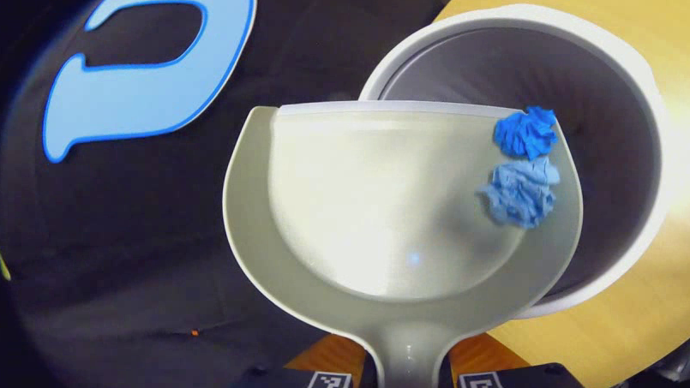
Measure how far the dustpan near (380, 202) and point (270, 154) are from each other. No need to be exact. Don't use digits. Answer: Eight centimetres.
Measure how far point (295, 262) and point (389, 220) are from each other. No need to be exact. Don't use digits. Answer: Six centimetres.
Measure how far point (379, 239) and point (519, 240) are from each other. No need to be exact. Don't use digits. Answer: Eight centimetres.
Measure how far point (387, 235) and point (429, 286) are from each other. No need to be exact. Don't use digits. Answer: Four centimetres.
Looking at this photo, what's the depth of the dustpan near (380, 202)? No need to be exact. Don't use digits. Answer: Fifteen centimetres.
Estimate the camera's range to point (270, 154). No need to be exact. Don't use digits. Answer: Seventeen centimetres.
